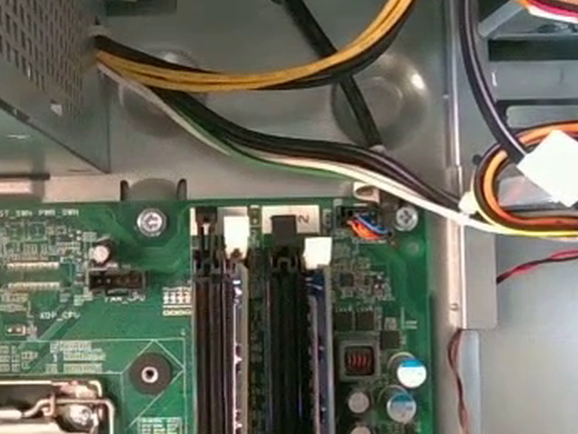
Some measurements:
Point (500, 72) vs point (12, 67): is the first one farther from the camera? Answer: yes
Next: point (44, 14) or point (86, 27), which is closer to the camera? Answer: point (44, 14)
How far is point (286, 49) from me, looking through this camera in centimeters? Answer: 20.4cm
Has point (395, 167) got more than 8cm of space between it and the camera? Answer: yes
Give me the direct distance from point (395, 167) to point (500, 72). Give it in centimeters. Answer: 4.8cm
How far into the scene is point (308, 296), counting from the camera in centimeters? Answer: 17.5cm
